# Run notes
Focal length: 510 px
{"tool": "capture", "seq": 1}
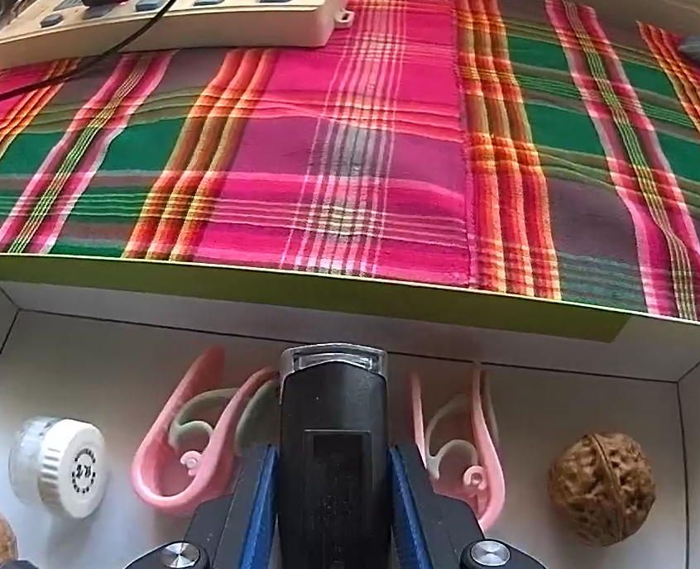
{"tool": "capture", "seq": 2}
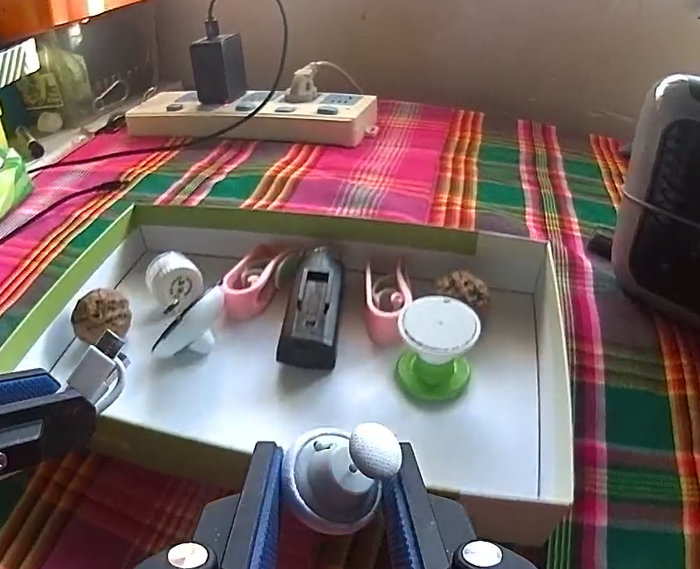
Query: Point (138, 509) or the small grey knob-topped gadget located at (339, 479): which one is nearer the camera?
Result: Between point (138, 509) and the small grey knob-topped gadget located at (339, 479), the one closer to the camera is the small grey knob-topped gadget located at (339, 479).
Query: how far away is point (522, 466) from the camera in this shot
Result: Measured from the camera, point (522, 466) is 0.184 meters away.
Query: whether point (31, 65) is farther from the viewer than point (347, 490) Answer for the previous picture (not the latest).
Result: Yes.
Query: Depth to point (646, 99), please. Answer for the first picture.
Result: The distance between the lens and point (646, 99) is 0.246 meters.
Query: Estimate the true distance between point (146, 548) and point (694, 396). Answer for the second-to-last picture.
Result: The distance separating point (146, 548) and point (694, 396) is roughly 0.168 meters.
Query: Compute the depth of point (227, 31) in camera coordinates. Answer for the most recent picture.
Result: The camera's distance to point (227, 31) comes out to 0.599 meters.
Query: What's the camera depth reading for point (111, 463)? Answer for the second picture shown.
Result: The distance between the lens and point (111, 463) is 0.187 meters.
